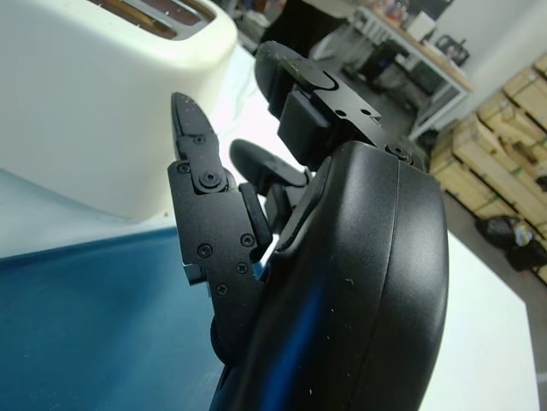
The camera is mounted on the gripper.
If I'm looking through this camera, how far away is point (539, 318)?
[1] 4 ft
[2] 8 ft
2
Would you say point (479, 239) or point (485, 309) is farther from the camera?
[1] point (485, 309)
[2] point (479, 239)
2
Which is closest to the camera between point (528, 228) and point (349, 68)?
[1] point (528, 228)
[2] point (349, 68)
1
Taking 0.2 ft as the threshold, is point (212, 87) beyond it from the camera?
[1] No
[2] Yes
2
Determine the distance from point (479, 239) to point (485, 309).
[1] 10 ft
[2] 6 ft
1
